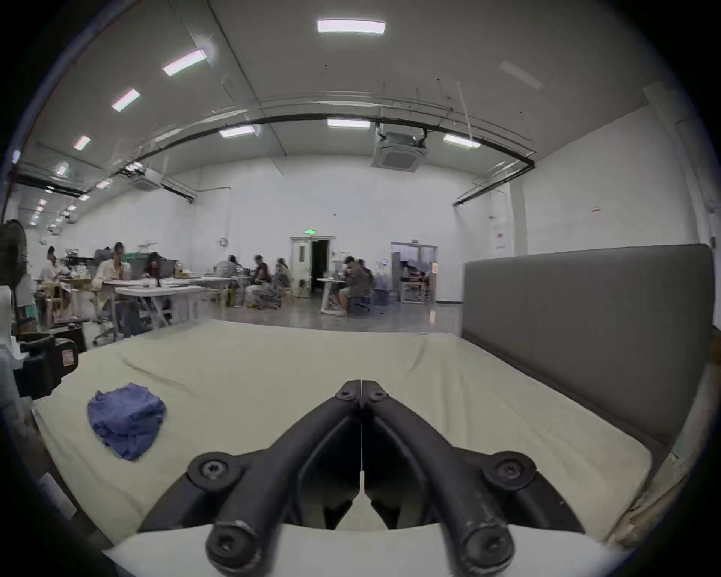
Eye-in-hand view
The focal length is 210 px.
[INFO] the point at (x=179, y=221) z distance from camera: 661 cm
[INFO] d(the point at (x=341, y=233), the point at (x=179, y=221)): 708 cm
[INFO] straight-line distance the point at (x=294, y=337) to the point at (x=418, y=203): 734 cm
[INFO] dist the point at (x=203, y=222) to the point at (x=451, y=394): 940 cm
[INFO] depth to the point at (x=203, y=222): 672 cm
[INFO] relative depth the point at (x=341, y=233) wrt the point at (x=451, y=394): 654 cm
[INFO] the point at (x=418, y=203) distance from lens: 720 cm
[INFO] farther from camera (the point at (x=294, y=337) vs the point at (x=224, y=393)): The point at (x=294, y=337)
